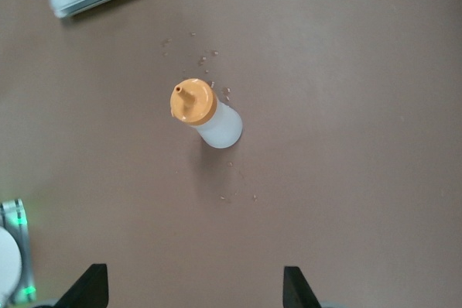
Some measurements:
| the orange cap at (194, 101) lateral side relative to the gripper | Left. |
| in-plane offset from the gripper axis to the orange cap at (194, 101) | Left: 1.4 centimeters, then up: 10.9 centimeters. |
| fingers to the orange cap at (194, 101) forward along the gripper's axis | 19.5 centimeters. |
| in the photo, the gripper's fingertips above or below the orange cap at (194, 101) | Below. |
